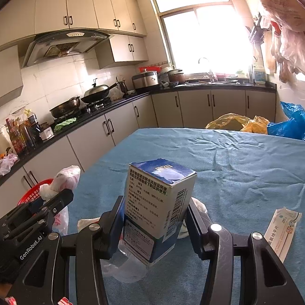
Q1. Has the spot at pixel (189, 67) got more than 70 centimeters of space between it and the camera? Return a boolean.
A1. True

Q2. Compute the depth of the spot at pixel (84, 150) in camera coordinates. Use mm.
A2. It's roughly 1033 millimeters from the lens.

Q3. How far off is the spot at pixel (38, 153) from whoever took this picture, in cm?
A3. 70.7 centimeters, roughly.

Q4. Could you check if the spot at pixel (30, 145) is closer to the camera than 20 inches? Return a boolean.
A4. False

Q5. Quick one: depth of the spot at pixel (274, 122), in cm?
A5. 103.7 centimeters from the camera.

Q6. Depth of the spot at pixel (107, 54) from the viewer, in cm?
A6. It's roughly 141.0 centimeters from the lens.

